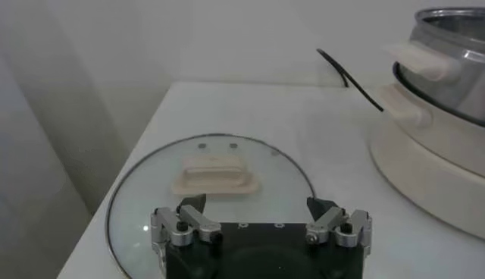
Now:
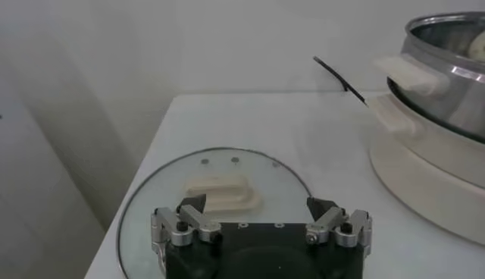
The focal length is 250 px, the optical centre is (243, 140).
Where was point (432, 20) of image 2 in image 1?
[440, 12]
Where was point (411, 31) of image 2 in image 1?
[422, 19]
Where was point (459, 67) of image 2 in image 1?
[473, 51]
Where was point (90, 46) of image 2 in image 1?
[87, 26]
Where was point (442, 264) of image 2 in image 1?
[443, 257]
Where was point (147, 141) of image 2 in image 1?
[141, 129]
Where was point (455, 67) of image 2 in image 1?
[468, 52]
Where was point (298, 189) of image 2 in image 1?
[297, 178]
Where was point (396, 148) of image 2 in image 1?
[400, 139]
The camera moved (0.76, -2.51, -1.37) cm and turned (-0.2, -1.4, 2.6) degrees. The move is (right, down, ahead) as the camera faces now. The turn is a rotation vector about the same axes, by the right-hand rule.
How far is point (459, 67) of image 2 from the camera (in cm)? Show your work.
In image 1: (473, 51)
Lens distortion: small
With the camera's turn undone = (473, 51) rotated by (0.2, 1.4, -2.6) degrees = (480, 37)
Disparity in y = 37 - 67 = -30 px
Pixels from centre = 37 - 140 = -103 px
Depth = (focal length × move down - pixels from centre × move ahead) / disparity = (250 × (-2.51) - (-103) × (-1.37)) / (-30) = (-627.5 - 141.11) / (-30) = -768.61 / (-30) = 25.6 cm
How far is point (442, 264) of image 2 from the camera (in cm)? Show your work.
In image 1: (443, 257)
Lens distortion: small
With the camera's turn undone = (443, 257) rotated by (0.2, 1.4, -2.6) degrees = (458, 249)
Disparity in x = 458 - 442 = 16 px
Pixels from centre = 458 - 243 = 215 px
Depth = (focal length × move right - pixels from centre × move ahead) / disparity = (250 × 0.76 - 215 × (-1.37)) / 16 = (190 - (-294.55)) / 16 = 484.55 / 16 = 30.3 cm
